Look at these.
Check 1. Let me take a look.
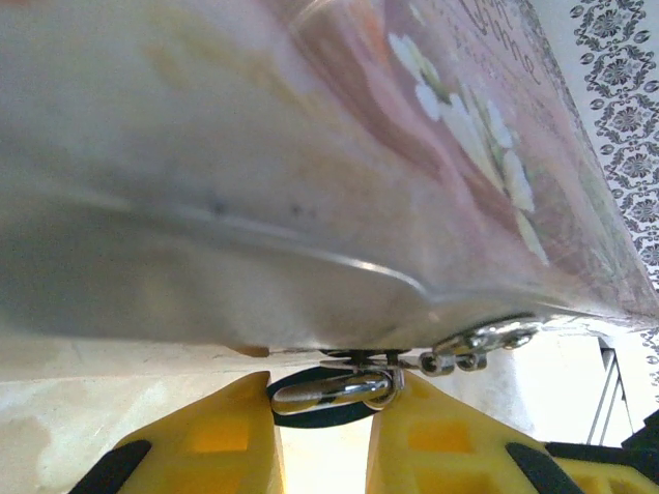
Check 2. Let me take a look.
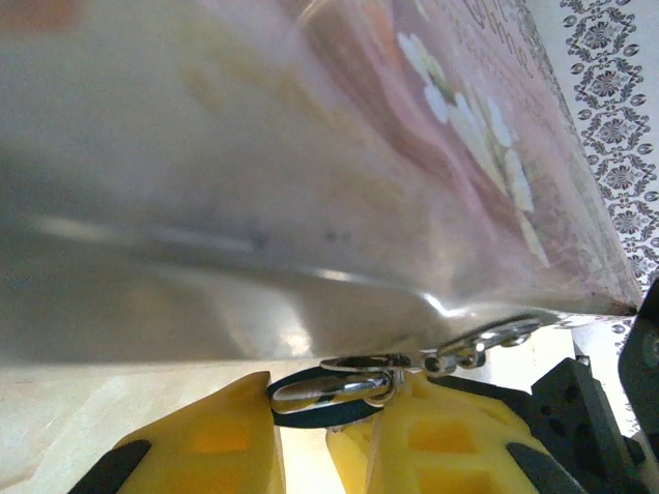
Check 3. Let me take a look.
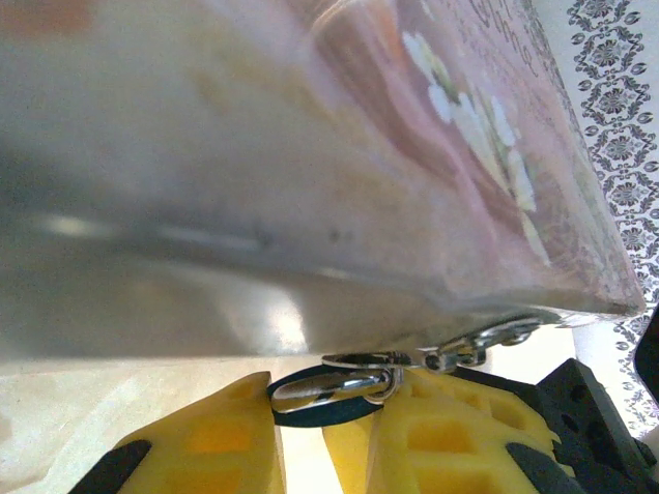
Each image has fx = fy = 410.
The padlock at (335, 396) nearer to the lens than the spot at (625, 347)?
yes
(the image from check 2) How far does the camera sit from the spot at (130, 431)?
In camera coordinates, the spot at (130, 431) has a depth of 0.13 metres.
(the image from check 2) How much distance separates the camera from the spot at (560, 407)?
From the look of it, the spot at (560, 407) is 0.15 metres from the camera.
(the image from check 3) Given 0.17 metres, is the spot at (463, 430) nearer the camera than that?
yes
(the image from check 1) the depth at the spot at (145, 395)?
The spot at (145, 395) has a depth from the camera of 0.13 metres.
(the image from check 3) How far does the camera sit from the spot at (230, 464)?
The spot at (230, 464) has a depth from the camera of 0.06 metres.
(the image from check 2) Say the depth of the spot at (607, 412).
Along the camera's viewing axis, the spot at (607, 412) is 0.15 metres out.
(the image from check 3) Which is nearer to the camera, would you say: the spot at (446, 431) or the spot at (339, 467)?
Comparing the spot at (446, 431) and the spot at (339, 467), the smaller distance from the camera belongs to the spot at (446, 431).
